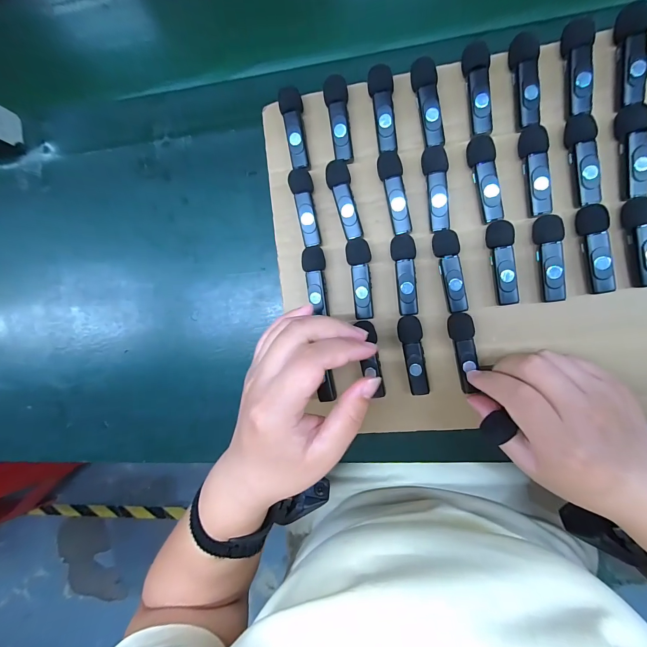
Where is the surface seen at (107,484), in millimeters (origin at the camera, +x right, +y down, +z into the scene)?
(-809, 602, 1229)

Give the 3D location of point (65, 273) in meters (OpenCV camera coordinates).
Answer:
(-0.296, -0.059, 0.374)

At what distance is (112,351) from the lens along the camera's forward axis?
0.373 meters

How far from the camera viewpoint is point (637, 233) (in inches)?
8.54

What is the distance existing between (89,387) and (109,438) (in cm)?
6.5

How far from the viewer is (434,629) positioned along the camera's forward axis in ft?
0.557

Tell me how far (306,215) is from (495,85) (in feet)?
0.599

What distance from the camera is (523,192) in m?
0.241

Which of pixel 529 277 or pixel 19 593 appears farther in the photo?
pixel 19 593

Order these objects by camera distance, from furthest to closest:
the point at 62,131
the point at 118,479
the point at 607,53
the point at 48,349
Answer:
the point at 118,479 → the point at 48,349 → the point at 62,131 → the point at 607,53

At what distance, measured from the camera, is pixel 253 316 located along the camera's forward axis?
33.8 cm

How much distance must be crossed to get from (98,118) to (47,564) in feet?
5.546

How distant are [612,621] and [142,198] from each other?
500 mm

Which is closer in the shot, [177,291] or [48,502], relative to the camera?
[177,291]

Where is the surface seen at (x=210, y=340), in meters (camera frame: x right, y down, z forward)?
(-0.124, 0.018, 0.354)

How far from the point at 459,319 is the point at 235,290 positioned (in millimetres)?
226

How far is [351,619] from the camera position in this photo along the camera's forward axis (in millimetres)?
176

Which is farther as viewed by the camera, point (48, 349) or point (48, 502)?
point (48, 502)

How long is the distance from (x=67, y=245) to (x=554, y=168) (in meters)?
0.496

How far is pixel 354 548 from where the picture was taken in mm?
226

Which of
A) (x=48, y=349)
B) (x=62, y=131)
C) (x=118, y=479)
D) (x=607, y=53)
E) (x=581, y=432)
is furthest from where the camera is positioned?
(x=118, y=479)

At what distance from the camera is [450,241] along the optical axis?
244 mm

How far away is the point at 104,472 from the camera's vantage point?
1.232m
